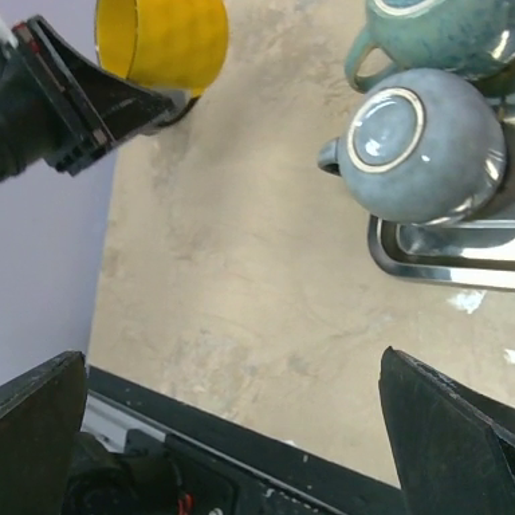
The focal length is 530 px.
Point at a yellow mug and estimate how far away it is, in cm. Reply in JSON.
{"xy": [161, 34], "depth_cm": 39.1}
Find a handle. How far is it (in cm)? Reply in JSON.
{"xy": [364, 44], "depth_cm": 36.4}
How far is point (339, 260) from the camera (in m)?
0.444
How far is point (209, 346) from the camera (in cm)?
56.2
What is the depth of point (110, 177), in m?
0.794
